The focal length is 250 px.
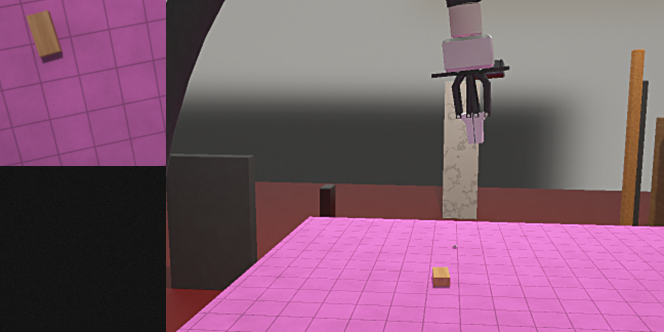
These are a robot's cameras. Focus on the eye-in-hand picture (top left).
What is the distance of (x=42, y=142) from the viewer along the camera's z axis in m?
0.368

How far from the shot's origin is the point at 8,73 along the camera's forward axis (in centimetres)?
36.0

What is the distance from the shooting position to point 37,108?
0.363 m

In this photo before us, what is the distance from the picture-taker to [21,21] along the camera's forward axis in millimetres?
351

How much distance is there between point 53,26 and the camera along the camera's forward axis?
0.335 metres
